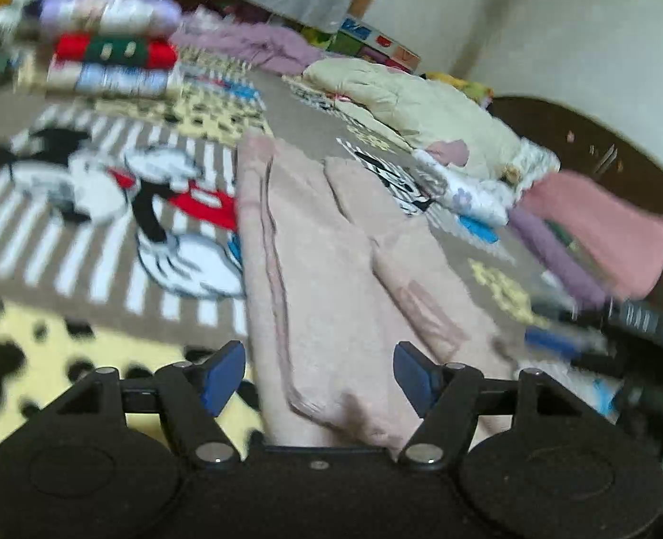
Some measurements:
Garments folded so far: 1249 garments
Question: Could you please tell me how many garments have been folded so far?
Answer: 1249 garments

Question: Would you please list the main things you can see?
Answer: Gripper, pink cloth, cartoon-print blanket, folded fabrics, rumpled bedding, headboard.

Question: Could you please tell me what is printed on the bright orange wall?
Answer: The wall is actually pale and plain.

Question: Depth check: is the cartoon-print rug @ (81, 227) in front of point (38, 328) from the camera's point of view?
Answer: no

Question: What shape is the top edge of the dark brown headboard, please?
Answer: Curved, like an arch.

